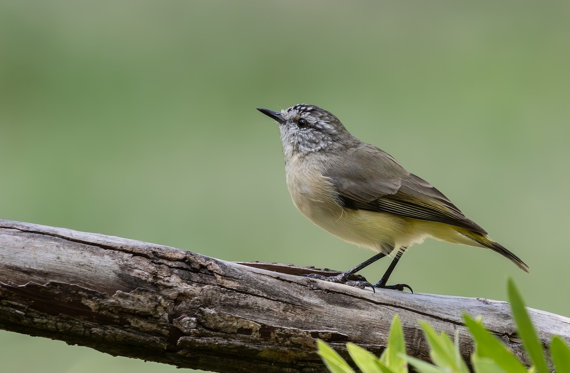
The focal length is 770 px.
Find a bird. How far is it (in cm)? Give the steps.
Pixel: (366, 194)
Edge pixels: (257, 108), (528, 272)
Apparent span = √((528 - 257)² + (272 - 108)²) = 317 px
Actual span ≈ 9.9 cm
Depth = focal length × actual span / apparent span = 770 × 9.9 / 317 = 24.0 cm
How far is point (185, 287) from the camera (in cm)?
18.0
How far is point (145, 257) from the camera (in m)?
0.180
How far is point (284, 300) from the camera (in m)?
0.191
